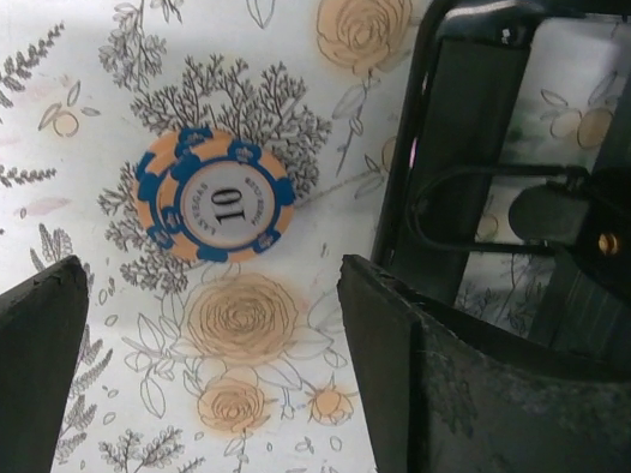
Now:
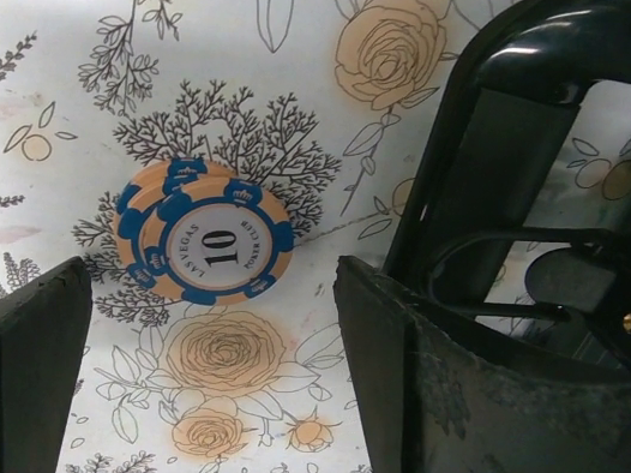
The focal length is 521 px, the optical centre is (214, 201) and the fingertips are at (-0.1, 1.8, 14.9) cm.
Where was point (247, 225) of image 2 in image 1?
[250, 181]
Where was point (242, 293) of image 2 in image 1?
[251, 249]
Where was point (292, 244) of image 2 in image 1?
[293, 201]
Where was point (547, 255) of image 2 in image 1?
[525, 193]
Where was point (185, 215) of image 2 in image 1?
[195, 174]
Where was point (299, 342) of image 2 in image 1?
[310, 305]
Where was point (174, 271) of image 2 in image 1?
[188, 229]
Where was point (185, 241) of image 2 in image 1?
[196, 200]
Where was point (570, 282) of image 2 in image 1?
[549, 216]
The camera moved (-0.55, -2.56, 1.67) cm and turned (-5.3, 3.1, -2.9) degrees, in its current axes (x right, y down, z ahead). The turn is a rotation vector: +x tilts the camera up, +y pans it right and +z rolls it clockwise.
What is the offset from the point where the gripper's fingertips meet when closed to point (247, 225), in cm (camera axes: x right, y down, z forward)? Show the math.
Match in image 1: (250, 181)
Lens distortion: small
With the camera's turn undone = (250, 181) rotated by (5.3, -3.1, 2.9) degrees = (224, 134)
Shift in y = 134 - 225 = -91 px
Pixels from centre = 134 - 201 = -67 px
Depth = (focal length × move down - pixels from centre × move ahead) / shift = (521 × (-2.56) - (-67) × 1.67) / (-91) = (-1333.76 - (-111.89)) / (-91) = -1221.87 / (-91) = 13.4 cm
Right of the camera = (x - centre x) × depth / focal length = (247 - 214) × 13.4 / 521 = 0.8 cm
Down from the camera = (y - centre y) × depth / focal length = (225 - 201) × 13.4 / 521 = 0.6 cm
Offset = (right, down, depth) - fingertips = (0.8, 0.6, 13.4) - (-0.1, 1.8, 14.9) = (0.9, -1.2, -1.5) cm
Between the fingers? no
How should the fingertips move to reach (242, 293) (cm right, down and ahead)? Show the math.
Match in image 1: (251, 249)
Lens distortion: small
With the camera's turn undone = (251, 249) rotated by (5.3, -3.1, 2.9) degrees = (221, 202)
Shift in y = 202 - 293 = -91 px
Pixels from centre = 202 - 201 = 1 px
Depth = (focal length × move down - pixels from centre × move ahead) / shift = (521 × (-2.56) - 1 × 1.67) / (-91) = (-1333.76 - 1.67) / (-91) = -1335.43 / (-91) = 14.7 cm
Right of the camera = (x - centre x) × depth / focal length = (242 - 214) × 14.7 / 521 = 0.8 cm
Down from the camera = (y - centre y) × depth / focal length = (293 - 201) × 14.7 / 521 = 2.6 cm
Offset = (right, down, depth) - fingertips = (0.8, 2.6, 14.7) - (-0.1, 1.8, 14.9) = (0.9, 0.8, -0.2) cm
Between the fingers? yes
